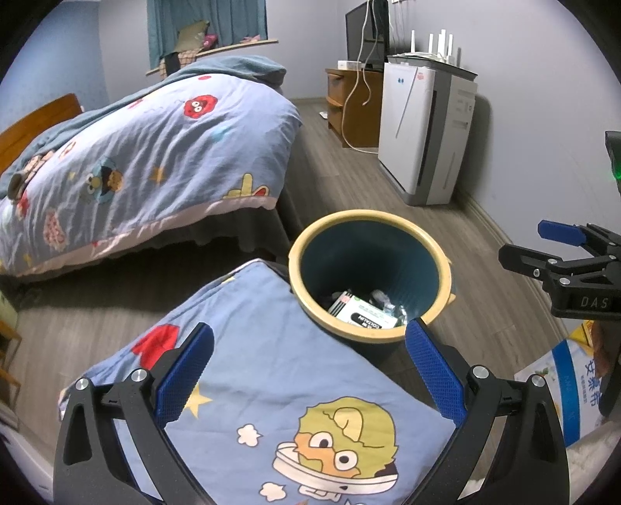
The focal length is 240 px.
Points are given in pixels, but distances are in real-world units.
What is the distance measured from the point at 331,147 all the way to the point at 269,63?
90.8 centimetres

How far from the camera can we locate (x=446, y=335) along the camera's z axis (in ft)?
1.715

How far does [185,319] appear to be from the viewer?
31.9 cm

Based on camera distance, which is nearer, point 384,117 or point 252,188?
point 252,188

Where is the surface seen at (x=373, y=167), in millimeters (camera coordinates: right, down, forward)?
(327, -465, 1153)

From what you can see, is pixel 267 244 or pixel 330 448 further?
pixel 267 244

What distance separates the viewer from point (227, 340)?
305 mm

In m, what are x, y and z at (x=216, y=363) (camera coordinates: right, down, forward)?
(-0.127, 0.144, 0.281)

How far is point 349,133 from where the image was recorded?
4.173ft

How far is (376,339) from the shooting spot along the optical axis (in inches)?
10.71

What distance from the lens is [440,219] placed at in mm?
847

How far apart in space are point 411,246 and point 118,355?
1.810 feet

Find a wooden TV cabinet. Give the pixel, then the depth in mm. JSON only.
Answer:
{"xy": [349, 109], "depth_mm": 1151}

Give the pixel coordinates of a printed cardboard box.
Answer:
(563, 389)

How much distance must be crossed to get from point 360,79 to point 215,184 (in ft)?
3.738

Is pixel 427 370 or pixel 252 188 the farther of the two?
pixel 252 188

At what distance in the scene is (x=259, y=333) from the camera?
31.3 cm

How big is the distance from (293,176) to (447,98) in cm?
76.6

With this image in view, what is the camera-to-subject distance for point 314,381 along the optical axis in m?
0.264

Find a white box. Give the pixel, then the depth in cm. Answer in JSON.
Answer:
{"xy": [367, 317], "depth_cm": 44.2}

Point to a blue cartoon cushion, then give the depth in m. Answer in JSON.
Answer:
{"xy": [272, 389], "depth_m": 0.259}
